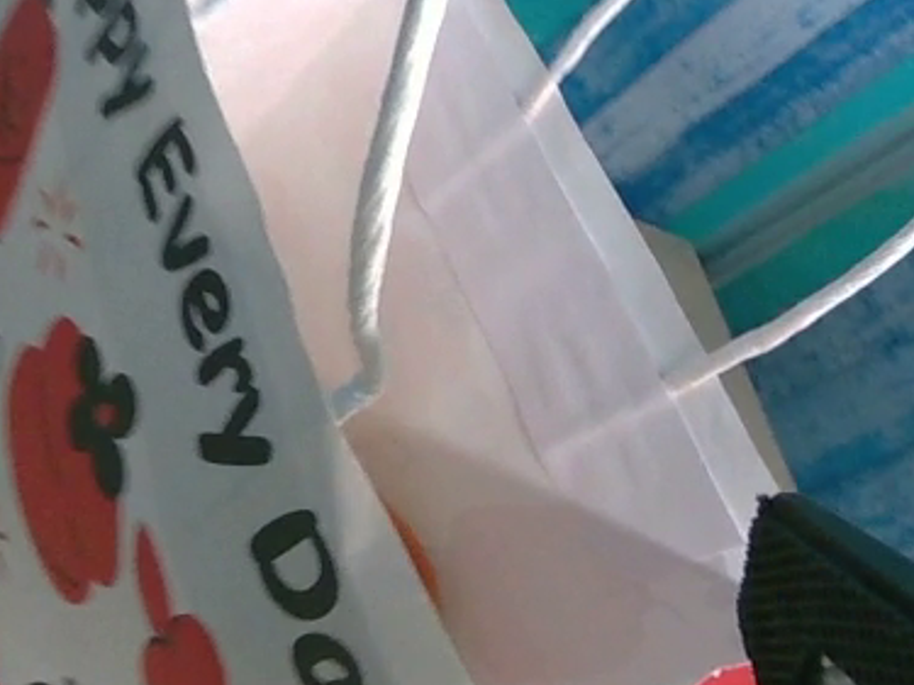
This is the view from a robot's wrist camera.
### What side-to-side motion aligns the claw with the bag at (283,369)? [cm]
0.8 centimeters left

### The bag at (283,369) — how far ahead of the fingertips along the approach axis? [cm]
about 4.6 centimeters

